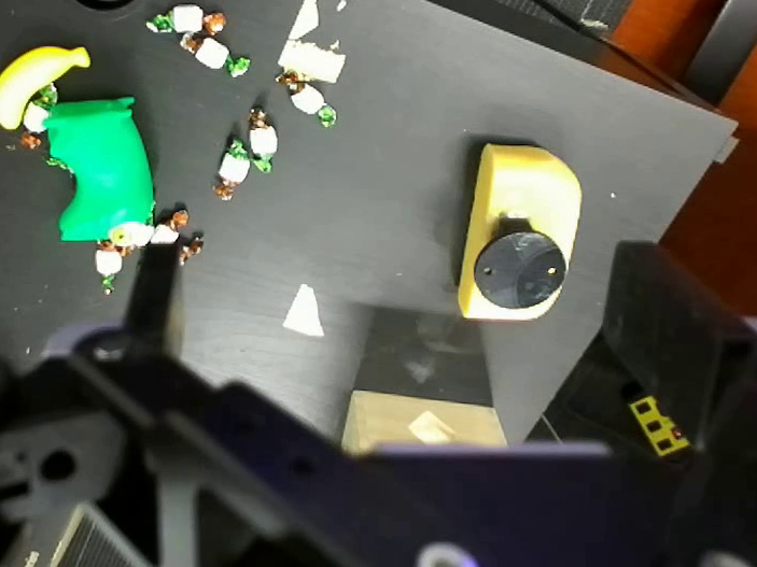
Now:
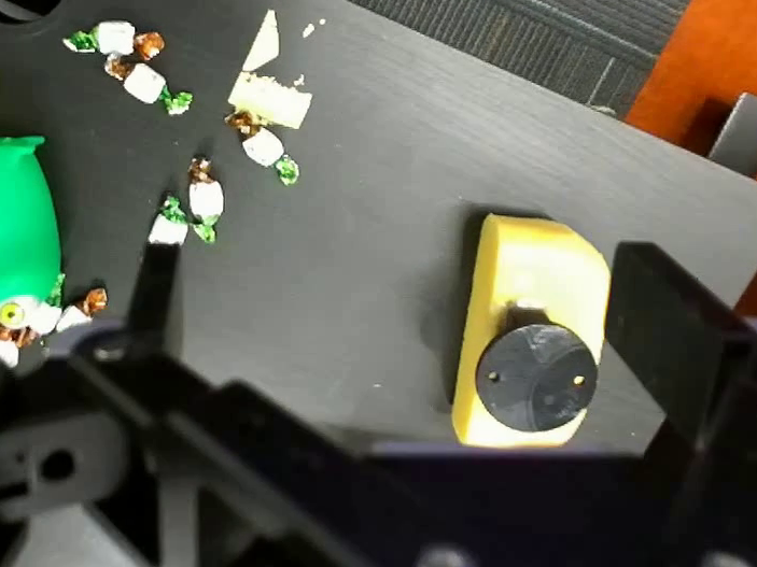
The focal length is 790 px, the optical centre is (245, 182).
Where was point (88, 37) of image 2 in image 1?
[166, 19]
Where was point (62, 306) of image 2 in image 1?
[154, 224]
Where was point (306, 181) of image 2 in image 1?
[342, 123]
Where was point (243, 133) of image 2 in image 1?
[292, 89]
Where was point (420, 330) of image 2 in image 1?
[432, 232]
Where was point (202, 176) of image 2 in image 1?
[260, 124]
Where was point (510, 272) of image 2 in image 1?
[502, 191]
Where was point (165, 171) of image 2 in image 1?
[230, 120]
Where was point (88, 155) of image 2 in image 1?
[169, 109]
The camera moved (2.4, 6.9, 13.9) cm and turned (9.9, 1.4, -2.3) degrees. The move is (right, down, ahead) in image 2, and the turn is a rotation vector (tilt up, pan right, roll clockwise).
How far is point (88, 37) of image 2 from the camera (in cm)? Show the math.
Match in image 1: (166, 19)
Lens distortion: small
Without the rotation = (166, 19) rotated by (-9.9, -1.4, 2.3) degrees = (152, 154)
Parallax in y = 154 - 37 = 117 px
Pixels from centre = 154 - 182 = -28 px
Depth = (focal length * move down - pixels from centre * move ahead) / parallax = (790 * 6.9 - (-28) * 13.9) / 117 = (5451 - (-389.2)) / 117 = 5840.2 / 117 = 49.9 cm
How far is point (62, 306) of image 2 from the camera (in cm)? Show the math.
Match in image 1: (154, 224)
Lens distortion: small
Without the rotation = (154, 224) rotated by (-9.9, -1.4, 2.3) degrees = (127, 360)
Parallax in x = 127 - 62 = 65 px
Pixels from centre = 127 - 245 = -118 px
Depth = (focal length * move right - pixels from centre * move ahead) / parallax = (790 * 2.4 - (-118) * 13.9) / 65 = (1896 - (-1640.2)) / 65 = 3536.2 / 65 = 54.4 cm
